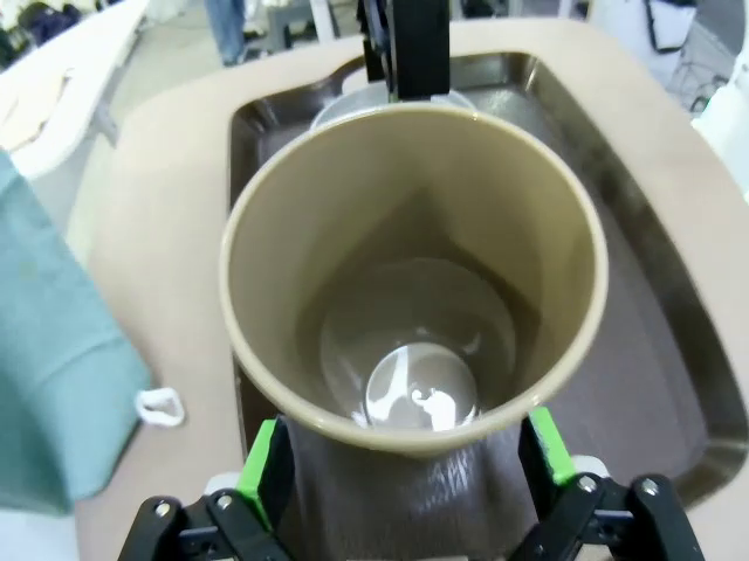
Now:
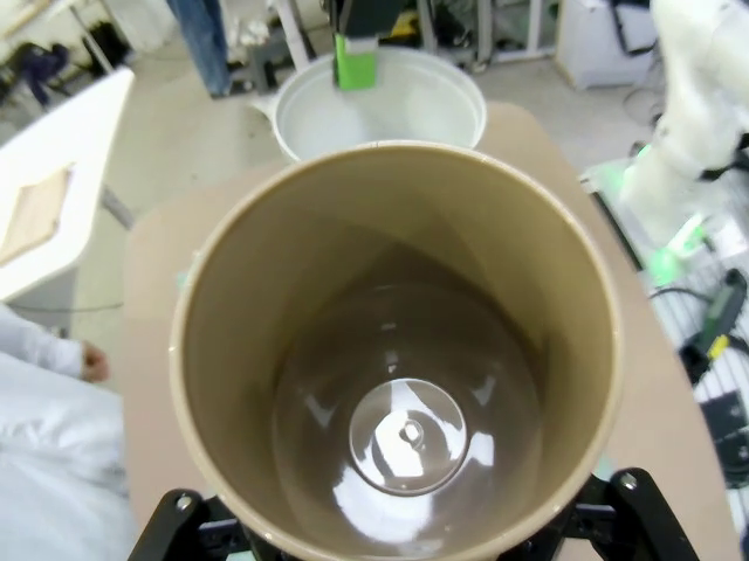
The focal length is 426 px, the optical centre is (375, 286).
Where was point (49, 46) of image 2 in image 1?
[60, 6]
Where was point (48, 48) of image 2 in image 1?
[59, 8]
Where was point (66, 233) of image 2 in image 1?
[55, 131]
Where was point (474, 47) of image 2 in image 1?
hidden
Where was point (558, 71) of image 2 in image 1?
hidden
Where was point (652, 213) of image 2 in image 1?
[730, 157]
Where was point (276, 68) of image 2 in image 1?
[296, 38]
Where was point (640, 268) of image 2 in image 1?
hidden
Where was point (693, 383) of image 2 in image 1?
out of view
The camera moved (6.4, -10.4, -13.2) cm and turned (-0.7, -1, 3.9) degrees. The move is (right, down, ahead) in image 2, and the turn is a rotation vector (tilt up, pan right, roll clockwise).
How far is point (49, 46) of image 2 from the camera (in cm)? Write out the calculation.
Same point in image 1: (60, 6)
Lens distortion: too large to triangulate
Depth ≈ 205.7 cm
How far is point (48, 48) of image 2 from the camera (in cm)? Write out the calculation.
Same point in image 1: (59, 8)
Lens distortion: too large to triangulate
Depth ≈ 201.6 cm
